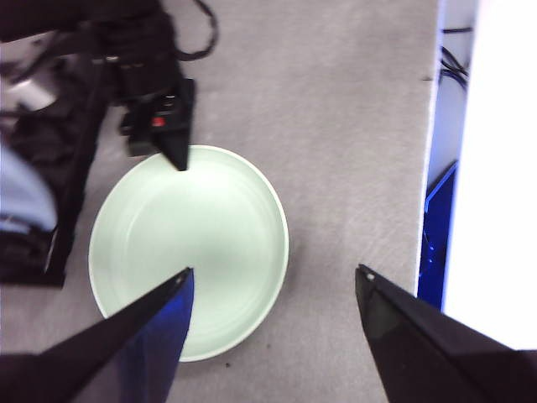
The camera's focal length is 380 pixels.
Is the green plate at x=211, y=217 to the gripper's left or to its right? Answer: left
With 18 cm more along my pointing direction, would I still be short of the green plate at x=211, y=217? Answer yes or no. Answer: Yes.
